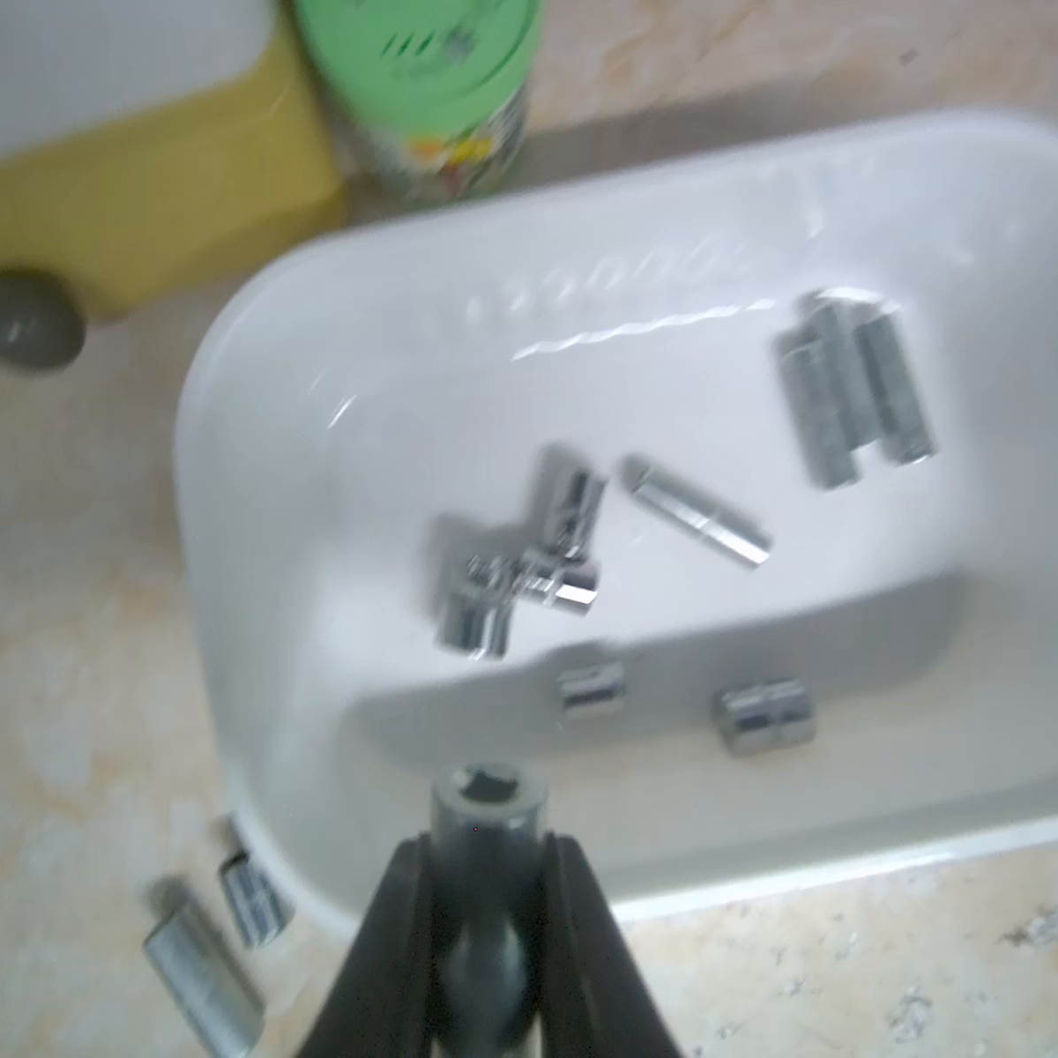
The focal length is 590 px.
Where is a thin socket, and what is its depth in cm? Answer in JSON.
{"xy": [660, 490], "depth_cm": 20.3}
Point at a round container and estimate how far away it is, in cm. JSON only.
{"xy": [420, 63], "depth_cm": 16.3}
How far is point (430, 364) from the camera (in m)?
0.202
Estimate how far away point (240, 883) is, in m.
0.196
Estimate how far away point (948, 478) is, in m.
0.205
